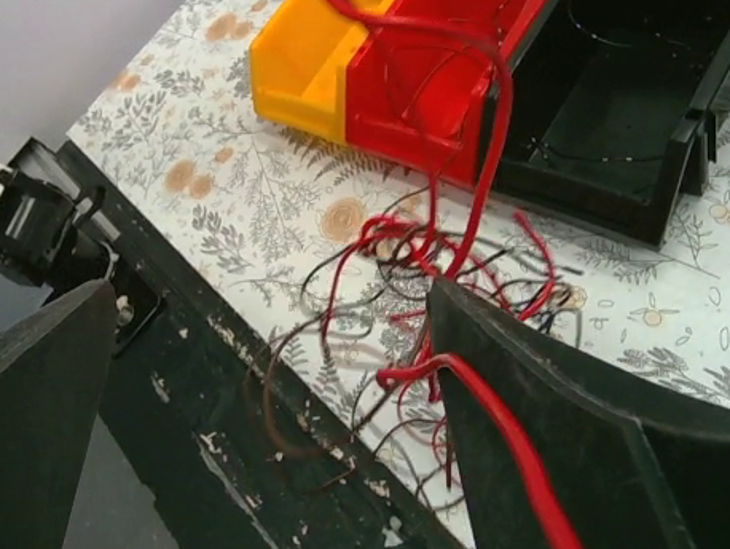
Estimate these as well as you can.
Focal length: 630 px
Tell the distance of the fingers tips to the black open-topped plastic bin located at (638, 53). Roughly is fine.
Answer: 41 cm
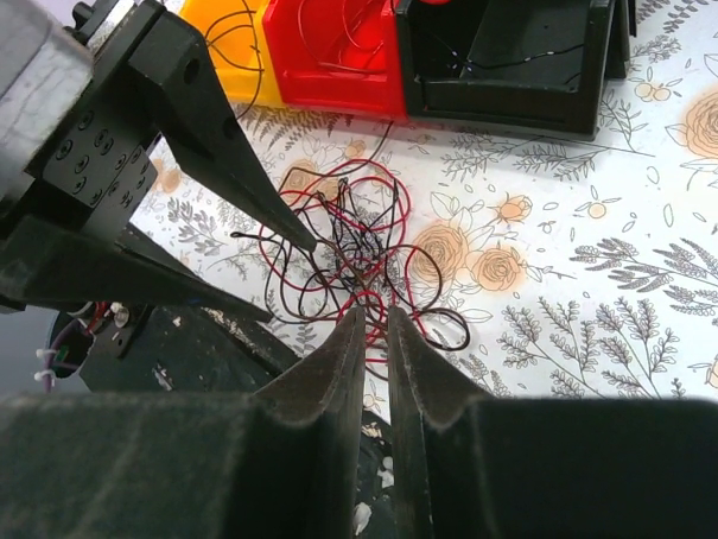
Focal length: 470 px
Tell the distance of the fingers tips to the black open-topped plastic bin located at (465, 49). Roughly is fine.
Answer: 25 cm
